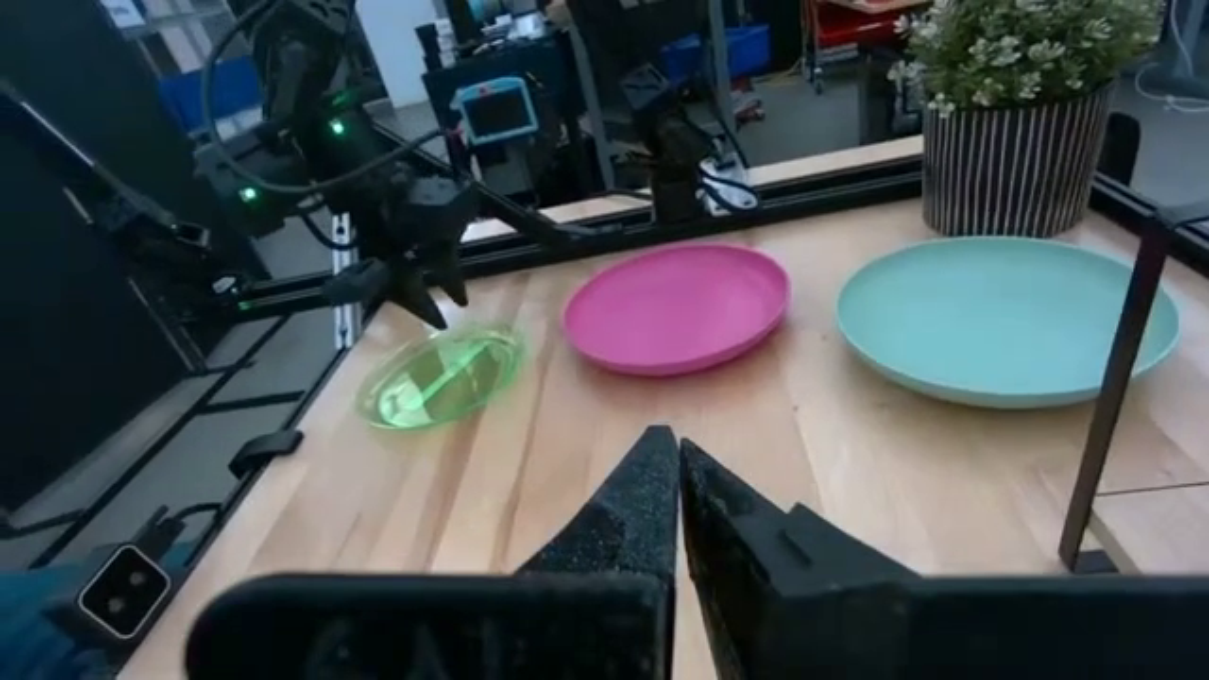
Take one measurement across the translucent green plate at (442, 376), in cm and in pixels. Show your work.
Actual span: about 15.4 cm
Edge pixels: (357, 407), (522, 352)
Span in the image = sqrt((522 - 357)^2 + (407 - 352)^2) = 174 px
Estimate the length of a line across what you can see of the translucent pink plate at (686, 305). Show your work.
Actual span: about 19.0 cm
Edge pixels: (566, 338), (788, 282)
Span in the image = sqrt((788 - 566)^2 + (338 - 282)^2) = 229 px
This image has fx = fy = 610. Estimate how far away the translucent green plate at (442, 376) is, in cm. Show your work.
Distance = focal length * actual span / span in the image = 610 * 15.4 / 174 = 54.0 cm
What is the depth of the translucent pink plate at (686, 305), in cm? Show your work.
Distance = focal length * actual span / span in the image = 610 * 19.0 / 229 = 50.6 cm
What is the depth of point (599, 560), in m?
0.06
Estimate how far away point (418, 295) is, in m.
0.55
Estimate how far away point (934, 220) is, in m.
0.56
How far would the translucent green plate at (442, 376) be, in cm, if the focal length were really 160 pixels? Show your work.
Distance = focal length * actual span / span in the image = 160 * 15.4 / 174 = 14.2 cm
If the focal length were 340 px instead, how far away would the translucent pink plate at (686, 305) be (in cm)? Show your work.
Distance = focal length * actual span / span in the image = 340 * 19.0 / 229 = 28.2 cm
